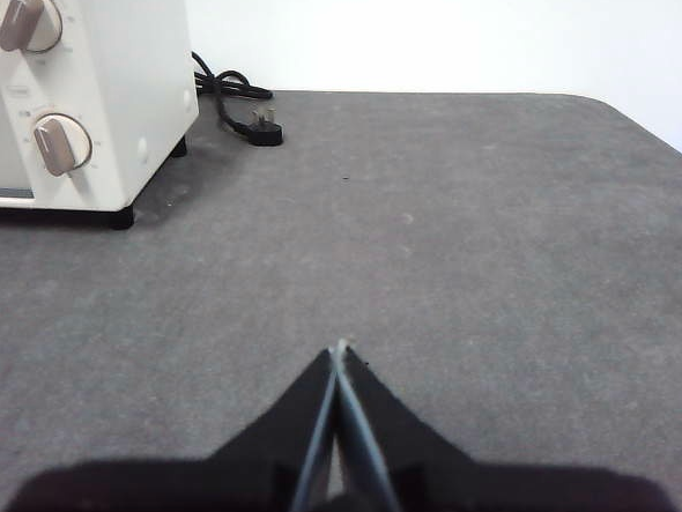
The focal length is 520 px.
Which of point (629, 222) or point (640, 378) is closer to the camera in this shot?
point (640, 378)

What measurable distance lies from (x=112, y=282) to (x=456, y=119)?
455mm

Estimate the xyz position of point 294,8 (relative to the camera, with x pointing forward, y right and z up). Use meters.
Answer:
(0.676, -0.060, 0.319)

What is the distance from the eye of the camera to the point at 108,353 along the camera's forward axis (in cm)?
29.0

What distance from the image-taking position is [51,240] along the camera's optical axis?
15.03 inches

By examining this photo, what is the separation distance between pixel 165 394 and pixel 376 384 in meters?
0.19

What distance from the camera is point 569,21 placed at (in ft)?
2.27

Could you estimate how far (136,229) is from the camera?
40.1 centimetres

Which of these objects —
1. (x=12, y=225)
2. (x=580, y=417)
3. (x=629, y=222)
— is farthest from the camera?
(x=629, y=222)

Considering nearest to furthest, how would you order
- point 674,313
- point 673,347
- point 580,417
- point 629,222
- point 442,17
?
point 580,417 < point 673,347 < point 674,313 < point 629,222 < point 442,17

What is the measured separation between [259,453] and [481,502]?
3.9 centimetres

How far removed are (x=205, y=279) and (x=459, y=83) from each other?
529 mm

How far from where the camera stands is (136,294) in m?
0.34

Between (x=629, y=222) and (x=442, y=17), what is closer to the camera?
(x=629, y=222)

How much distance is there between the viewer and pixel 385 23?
68.9cm

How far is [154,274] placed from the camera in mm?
353

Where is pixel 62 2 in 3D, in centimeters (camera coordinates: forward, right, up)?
(29.2, -15.5, 14.1)

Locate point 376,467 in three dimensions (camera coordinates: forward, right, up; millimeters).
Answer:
(80, 5, -32)

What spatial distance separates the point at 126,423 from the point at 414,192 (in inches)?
12.20

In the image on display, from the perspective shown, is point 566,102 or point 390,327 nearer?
point 390,327

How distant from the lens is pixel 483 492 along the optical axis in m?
0.05

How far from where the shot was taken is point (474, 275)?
1.201 ft

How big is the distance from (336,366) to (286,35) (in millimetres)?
663
